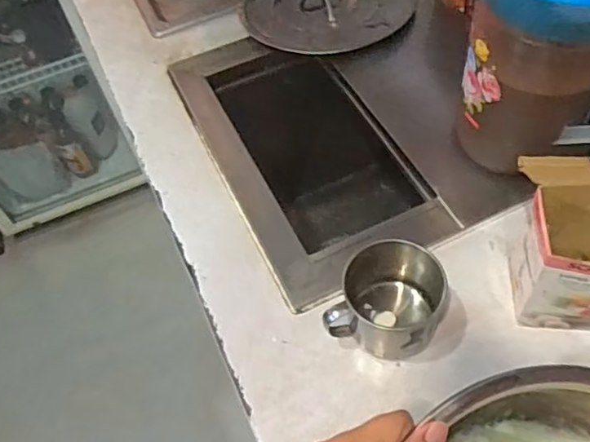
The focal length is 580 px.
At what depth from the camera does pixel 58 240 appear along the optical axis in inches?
74.49

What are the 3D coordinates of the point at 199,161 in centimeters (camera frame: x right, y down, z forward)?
(-11.9, -7.7, 74.1)

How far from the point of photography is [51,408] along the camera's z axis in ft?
6.04

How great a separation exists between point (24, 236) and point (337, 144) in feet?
3.99

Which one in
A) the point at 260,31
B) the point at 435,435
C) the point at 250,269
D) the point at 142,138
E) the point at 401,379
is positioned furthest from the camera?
the point at 260,31

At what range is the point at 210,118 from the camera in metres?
0.78

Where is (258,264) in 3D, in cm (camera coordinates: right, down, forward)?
(-4.0, 4.7, 65.6)

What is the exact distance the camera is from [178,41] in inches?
35.29

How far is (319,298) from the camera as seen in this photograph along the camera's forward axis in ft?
2.05

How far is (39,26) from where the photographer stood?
160.9 centimetres

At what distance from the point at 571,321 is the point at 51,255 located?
1664 mm

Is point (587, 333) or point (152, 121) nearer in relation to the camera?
point (587, 333)

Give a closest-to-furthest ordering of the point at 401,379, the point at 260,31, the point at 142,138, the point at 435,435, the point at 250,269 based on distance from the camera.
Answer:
1. the point at 435,435
2. the point at 401,379
3. the point at 250,269
4. the point at 142,138
5. the point at 260,31

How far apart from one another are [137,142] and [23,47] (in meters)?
1.03

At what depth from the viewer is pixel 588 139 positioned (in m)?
0.57

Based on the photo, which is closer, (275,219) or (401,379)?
(401,379)

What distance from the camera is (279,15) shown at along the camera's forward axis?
0.89 meters

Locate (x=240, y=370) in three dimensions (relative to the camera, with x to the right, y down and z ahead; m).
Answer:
(-0.053, 0.147, 0.592)

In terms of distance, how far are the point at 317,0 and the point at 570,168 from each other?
0.51 meters

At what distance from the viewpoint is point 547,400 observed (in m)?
0.44

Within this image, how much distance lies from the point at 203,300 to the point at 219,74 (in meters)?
0.35

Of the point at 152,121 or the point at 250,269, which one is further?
the point at 152,121

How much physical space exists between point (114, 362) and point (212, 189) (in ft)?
4.34
